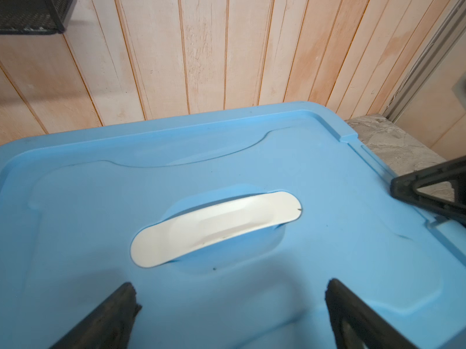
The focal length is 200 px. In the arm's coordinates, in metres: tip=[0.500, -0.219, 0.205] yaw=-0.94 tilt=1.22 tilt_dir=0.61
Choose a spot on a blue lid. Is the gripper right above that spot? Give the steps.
Blue lid: pixel (58, 198)
Going straight down, the gripper lands at: (227, 300)
Error right in the image ~ -0.115 m
Error up in the image ~ 0.058 m
Image right, in the arm's axes = (cos(yaw), sin(yaw)) = (cos(-0.94), sin(-0.94)) = (0.590, -0.808)
Image up, in the arm's axes = (-sin(yaw), cos(yaw)) = (0.808, 0.590)
Move = error right * image right + error up * image up = -0.115 * (0.590, -0.808) + 0.058 * (0.808, 0.590) = (-0.021, 0.127) m
Goal = tip + move = (0.500, -0.219) + (-0.021, 0.127) = (0.479, -0.092) m
Length of the move = sqrt((-0.021)**2 + 0.127**2) = 0.129 m
Lined up (within 0.02 m)? 0.129 >= 0.02, so no
